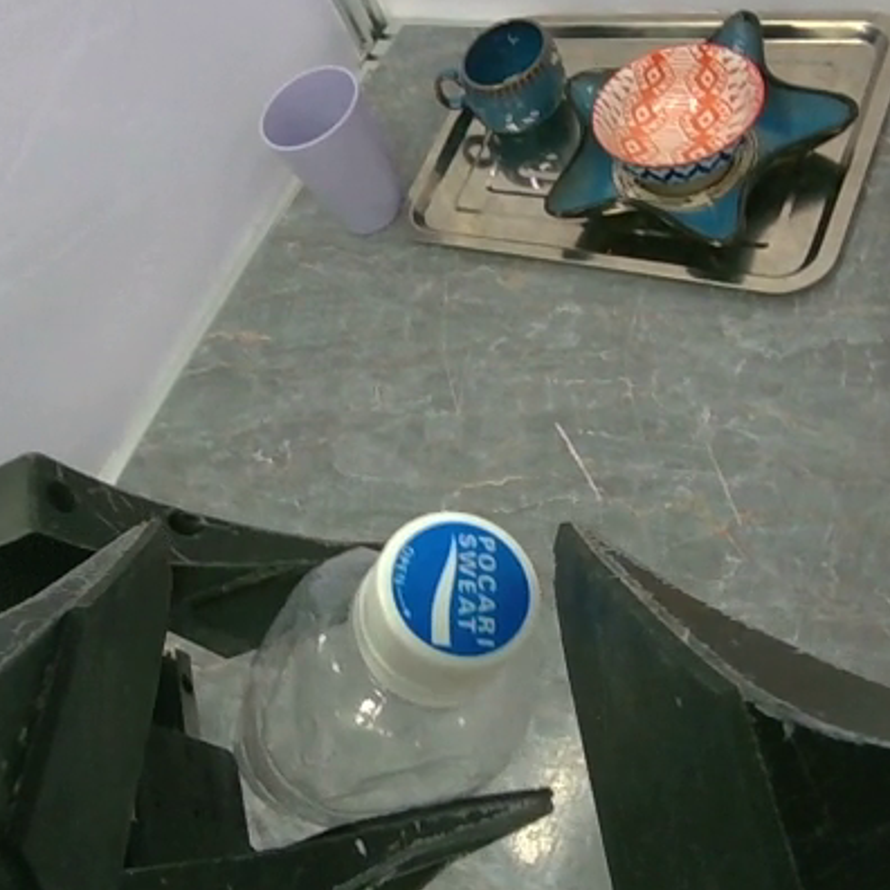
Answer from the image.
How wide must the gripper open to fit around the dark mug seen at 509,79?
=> Best guess: 8.3 centimetres.
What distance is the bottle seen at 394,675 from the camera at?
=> It's about 16.0 centimetres away.
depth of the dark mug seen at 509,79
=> 71.3 centimetres or so.
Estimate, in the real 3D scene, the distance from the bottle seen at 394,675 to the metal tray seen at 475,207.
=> About 63.5 centimetres apart.
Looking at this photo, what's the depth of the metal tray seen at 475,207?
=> Roughly 74.7 centimetres from the viewpoint.
